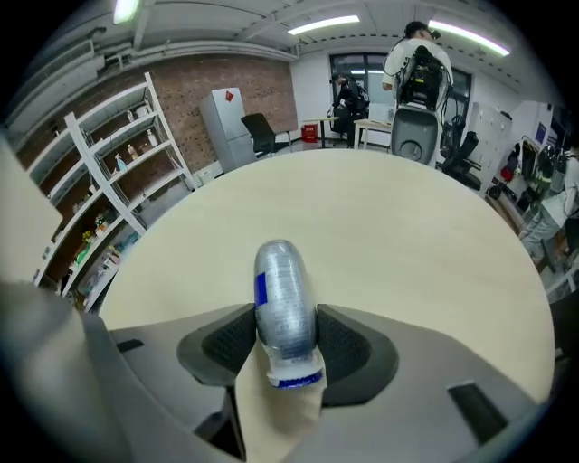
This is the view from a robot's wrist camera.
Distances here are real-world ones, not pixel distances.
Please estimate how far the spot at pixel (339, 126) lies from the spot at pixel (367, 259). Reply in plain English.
Looks like 423.9 centimetres.

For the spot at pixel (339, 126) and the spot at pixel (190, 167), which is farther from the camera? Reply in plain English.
the spot at pixel (339, 126)

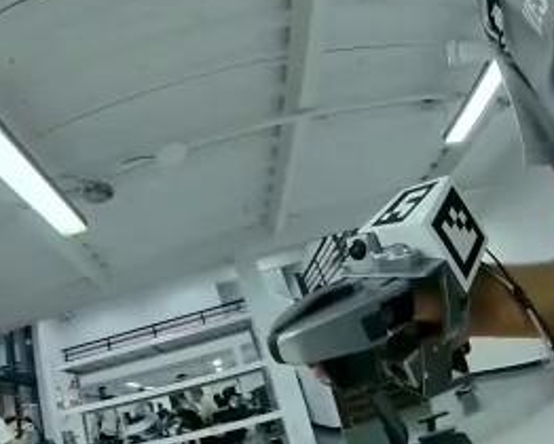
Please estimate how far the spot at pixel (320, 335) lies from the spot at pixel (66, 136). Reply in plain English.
Looks like 216.1 centimetres.

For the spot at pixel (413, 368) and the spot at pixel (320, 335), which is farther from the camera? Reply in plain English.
the spot at pixel (413, 368)

